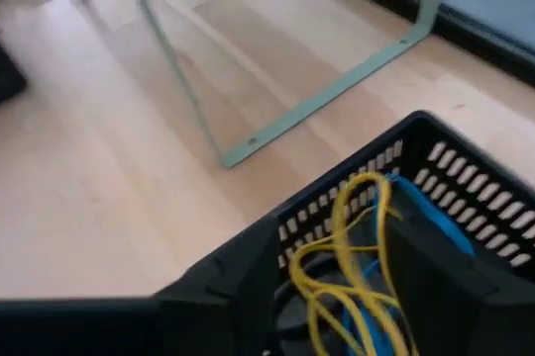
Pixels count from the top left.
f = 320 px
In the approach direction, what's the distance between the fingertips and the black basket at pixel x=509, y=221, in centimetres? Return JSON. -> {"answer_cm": 5.3}
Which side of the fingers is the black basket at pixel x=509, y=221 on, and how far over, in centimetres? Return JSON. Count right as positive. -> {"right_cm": 9.6}
